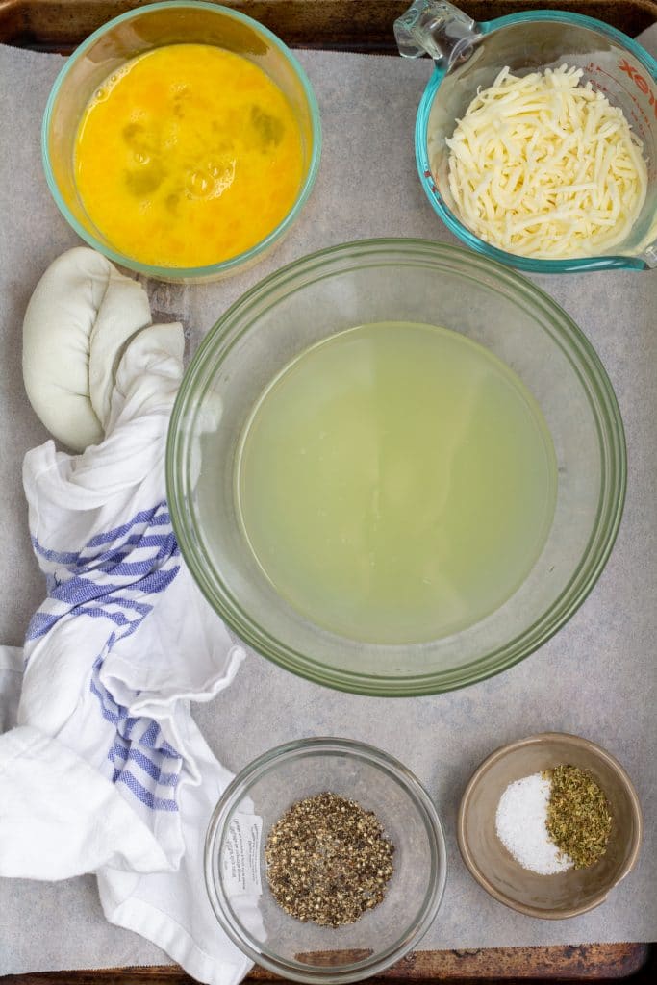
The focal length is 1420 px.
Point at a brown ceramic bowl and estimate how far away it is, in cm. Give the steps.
Position in the image: (505, 866)
Opposite edges: (535, 736), (559, 919)
Span in the image = √((559 - 535)² + (919 - 736)²) = 185 px
Real span ≈ 9.0 cm
Depth = focal length · real span / span in the image = 1420 · 9.0 / 185 = 69.1 cm
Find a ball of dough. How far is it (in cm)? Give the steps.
Position in the image: (78, 342)
Opposite edges: (63, 441), (93, 250)
Span in the image = √((93 - 63)² + (441 - 250)²) = 193 px
Real span ≈ 9.4 cm
Depth = focal length · real span / span in the image = 1420 · 9.4 / 193 = 69.2 cm
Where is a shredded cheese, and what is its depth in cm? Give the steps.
Position in the image: (546, 167)
Opposite edges: (464, 116), (633, 220)
Span in the image = √((633 - 464)² + (220 - 116)²) = 198 px
Real span ≈ 9.3 cm
Depth = focal length · real span / span in the image = 1420 · 9.3 / 198 = 66.7 cm
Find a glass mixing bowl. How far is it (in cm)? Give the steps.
Position in the image: (395, 298)
Opposite edges: (170, 437), (623, 467)
Span in the image = √((623 - 170)² + (467 - 437)²) = 454 px
Real span ≈ 21.7 cm
Depth = focal length · real span / span in the image = 1420 · 21.7 / 454 = 67.9 cm
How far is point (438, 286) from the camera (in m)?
0.692
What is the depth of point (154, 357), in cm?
68.4
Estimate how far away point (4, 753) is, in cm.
66.4
